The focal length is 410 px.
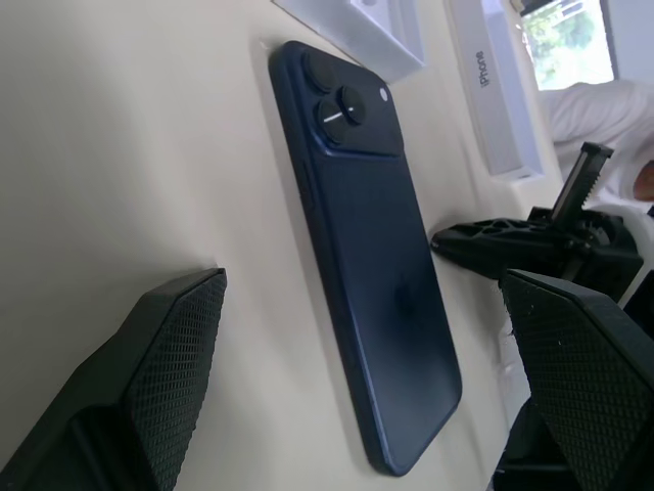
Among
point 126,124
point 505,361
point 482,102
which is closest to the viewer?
point 126,124

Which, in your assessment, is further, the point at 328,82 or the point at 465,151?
the point at 465,151

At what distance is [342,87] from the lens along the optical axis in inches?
5.75

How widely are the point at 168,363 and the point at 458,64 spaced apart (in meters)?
0.347

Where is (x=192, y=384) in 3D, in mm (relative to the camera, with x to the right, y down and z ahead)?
(-26, 26, 78)

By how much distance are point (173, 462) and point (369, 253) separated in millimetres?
92

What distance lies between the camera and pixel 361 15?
0.158 metres

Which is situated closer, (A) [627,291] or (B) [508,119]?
(A) [627,291]

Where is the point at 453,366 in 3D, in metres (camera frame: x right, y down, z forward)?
(0.056, 0.053, 0.179)

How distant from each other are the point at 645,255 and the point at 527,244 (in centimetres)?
5.2

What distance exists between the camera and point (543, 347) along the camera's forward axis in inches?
3.26

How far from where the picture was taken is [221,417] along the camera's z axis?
0.093 metres

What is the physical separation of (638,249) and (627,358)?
17.2 cm

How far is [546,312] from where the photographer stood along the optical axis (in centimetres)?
8.2

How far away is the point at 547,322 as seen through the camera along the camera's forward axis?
0.268 ft

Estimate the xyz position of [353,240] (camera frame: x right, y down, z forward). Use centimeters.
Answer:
(0.9, -0.3, 13.6)

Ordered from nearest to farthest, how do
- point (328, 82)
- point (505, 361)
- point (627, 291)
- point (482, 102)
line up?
1. point (328, 82)
2. point (627, 291)
3. point (505, 361)
4. point (482, 102)

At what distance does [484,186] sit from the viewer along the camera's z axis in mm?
319

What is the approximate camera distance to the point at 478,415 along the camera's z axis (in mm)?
208

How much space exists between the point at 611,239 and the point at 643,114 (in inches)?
38.04

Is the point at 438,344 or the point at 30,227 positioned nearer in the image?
the point at 30,227

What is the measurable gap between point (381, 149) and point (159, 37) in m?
0.093

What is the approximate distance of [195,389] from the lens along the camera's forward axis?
0.262 feet
